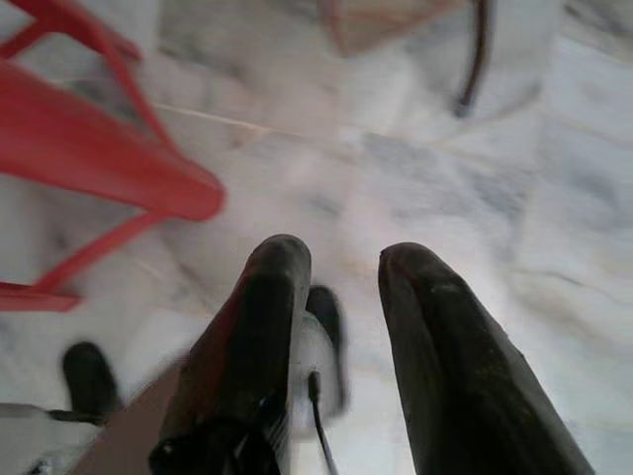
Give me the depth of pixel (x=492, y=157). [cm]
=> The z-distance from the camera to pixel (x=492, y=157) is 62.8 centimeters.
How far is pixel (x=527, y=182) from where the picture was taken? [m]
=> The camera sees pixel (x=527, y=182) at a depth of 0.624 meters.
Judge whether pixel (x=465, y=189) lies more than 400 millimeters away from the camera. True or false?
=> true
